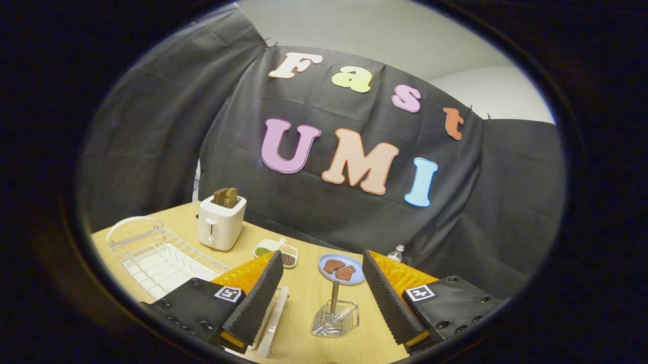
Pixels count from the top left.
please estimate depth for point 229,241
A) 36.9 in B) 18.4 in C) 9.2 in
B
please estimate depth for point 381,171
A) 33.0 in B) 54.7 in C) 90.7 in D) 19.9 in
A
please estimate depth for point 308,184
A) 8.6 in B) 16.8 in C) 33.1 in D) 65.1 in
C
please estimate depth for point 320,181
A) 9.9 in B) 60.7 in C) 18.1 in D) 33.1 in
D
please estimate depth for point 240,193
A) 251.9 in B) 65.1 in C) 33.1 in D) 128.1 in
C
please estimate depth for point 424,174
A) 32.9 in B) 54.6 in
A
